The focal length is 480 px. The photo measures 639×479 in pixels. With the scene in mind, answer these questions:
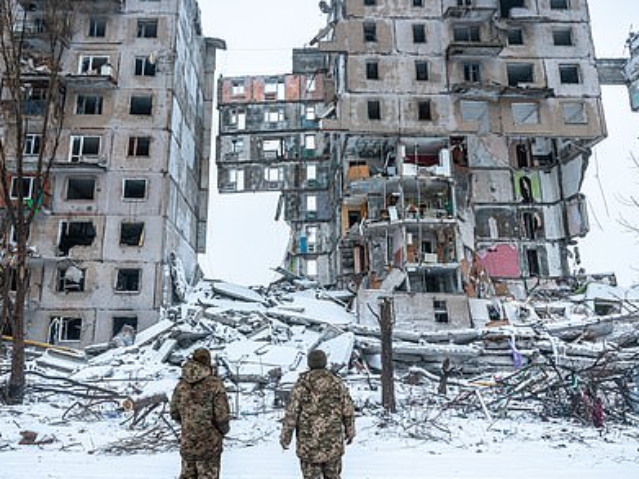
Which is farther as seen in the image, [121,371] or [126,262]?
[126,262]

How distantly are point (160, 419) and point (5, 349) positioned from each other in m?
12.4

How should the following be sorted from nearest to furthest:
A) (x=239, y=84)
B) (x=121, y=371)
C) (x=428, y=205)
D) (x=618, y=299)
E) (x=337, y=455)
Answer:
(x=337, y=455) < (x=121, y=371) < (x=618, y=299) < (x=428, y=205) < (x=239, y=84)

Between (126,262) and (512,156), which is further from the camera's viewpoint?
(512,156)

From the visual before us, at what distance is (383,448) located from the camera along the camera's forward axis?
9.05m

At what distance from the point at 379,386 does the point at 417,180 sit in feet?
55.3

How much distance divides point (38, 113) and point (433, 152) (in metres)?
24.8

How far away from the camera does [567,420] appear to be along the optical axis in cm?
1090

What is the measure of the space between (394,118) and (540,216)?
11.9 m

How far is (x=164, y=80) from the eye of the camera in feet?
98.0

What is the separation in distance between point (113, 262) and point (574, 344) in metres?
22.6

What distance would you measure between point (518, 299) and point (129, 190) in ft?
78.1

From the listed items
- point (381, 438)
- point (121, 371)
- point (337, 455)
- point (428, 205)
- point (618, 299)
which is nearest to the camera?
point (337, 455)

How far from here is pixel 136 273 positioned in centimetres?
2642

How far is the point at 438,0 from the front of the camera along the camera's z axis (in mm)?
33729

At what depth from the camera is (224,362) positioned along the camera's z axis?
17048 millimetres

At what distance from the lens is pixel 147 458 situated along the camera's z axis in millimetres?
8311

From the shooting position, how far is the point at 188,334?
834 inches

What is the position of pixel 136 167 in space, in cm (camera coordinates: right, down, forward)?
(-1051, -410, 2799)

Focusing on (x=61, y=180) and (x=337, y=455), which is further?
(x=61, y=180)

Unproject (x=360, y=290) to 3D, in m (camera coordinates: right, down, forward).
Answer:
(2.26, 2.81, 26.32)

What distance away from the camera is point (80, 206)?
2730 centimetres

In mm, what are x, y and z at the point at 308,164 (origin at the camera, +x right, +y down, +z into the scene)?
(-972, -6548, 42474)
